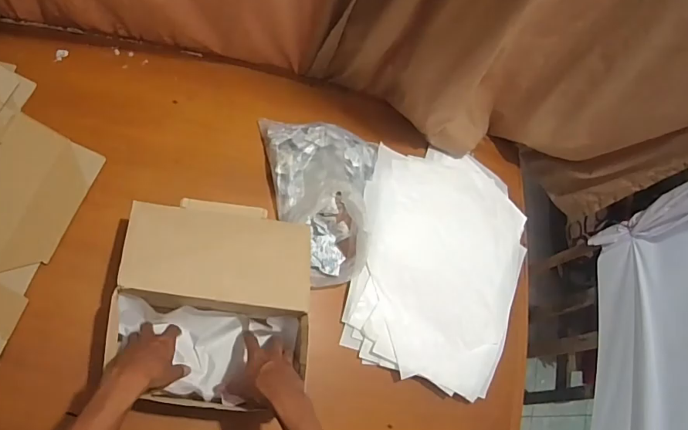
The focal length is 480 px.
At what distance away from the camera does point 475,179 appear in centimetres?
94.9

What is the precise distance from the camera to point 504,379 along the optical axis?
0.83 metres

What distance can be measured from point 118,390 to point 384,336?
1.418 feet

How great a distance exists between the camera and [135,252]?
23.01 inches

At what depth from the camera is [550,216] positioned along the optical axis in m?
1.84

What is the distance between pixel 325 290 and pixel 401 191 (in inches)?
9.14

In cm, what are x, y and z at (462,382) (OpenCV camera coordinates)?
(21.7, 28.2, 77.6)

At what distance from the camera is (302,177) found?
77.4 cm

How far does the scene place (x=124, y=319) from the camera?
1.941 feet

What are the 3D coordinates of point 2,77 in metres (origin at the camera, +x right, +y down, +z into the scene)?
(-0.572, -0.245, 0.639)

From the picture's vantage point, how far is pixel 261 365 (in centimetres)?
57.0

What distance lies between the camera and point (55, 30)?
29.25 inches

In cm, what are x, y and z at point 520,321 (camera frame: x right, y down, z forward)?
(36.1, 20.4, 88.8)

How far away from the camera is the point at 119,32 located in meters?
0.79
